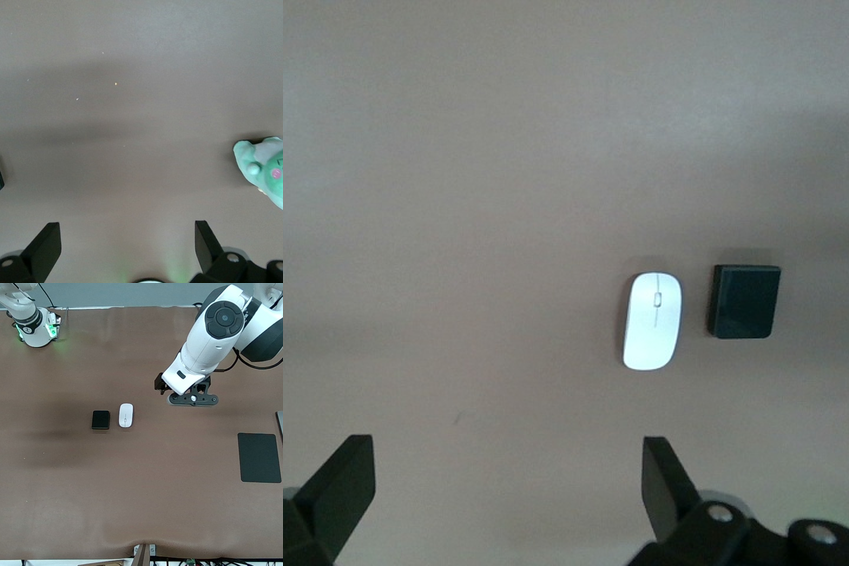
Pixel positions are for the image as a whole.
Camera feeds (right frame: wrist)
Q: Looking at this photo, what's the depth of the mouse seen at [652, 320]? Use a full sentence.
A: The depth of the mouse seen at [652, 320] is 0.499 metres.
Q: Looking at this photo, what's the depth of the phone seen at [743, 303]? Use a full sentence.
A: The depth of the phone seen at [743, 303] is 0.531 metres.
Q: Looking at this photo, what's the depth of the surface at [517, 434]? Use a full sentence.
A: The depth of the surface at [517, 434] is 0.526 metres.
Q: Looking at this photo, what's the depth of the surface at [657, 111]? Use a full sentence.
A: The depth of the surface at [657, 111] is 0.475 metres.
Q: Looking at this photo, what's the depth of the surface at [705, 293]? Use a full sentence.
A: The depth of the surface at [705, 293] is 0.531 metres.
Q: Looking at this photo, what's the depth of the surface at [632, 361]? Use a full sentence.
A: The depth of the surface at [632, 361] is 0.513 metres.
